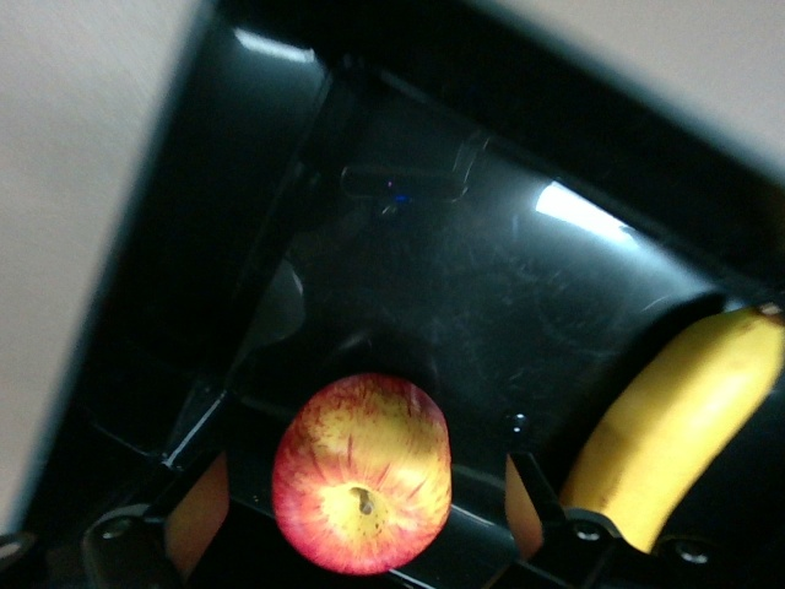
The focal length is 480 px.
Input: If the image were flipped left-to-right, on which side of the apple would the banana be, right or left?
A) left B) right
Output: A
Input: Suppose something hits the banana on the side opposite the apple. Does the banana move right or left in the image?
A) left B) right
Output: A
